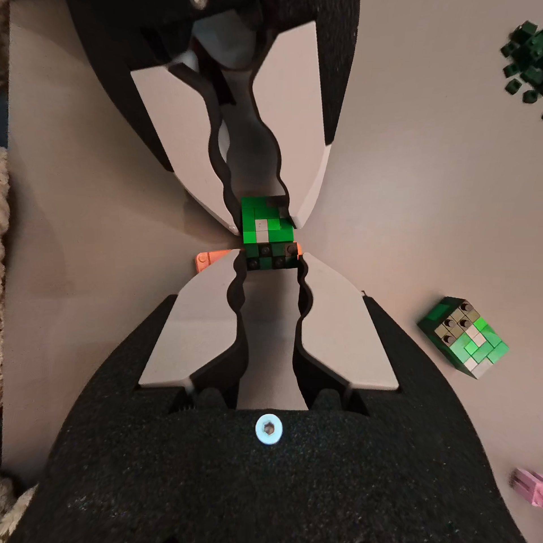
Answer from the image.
In this image, the depth of the surface at (299, 139) is roughly 102 millimeters.
The actual distance between the surface at (232, 59) and the surface at (204, 282) is close to 103 millimeters.
Measured from the camera, the surface at (517, 188) is 178 millimeters away.
The front-to-back separation from the surface at (204, 282) back to the surface at (9, 337) is 55 millimeters.
The distance between the lens and the surface at (344, 502) is 40 millimeters.
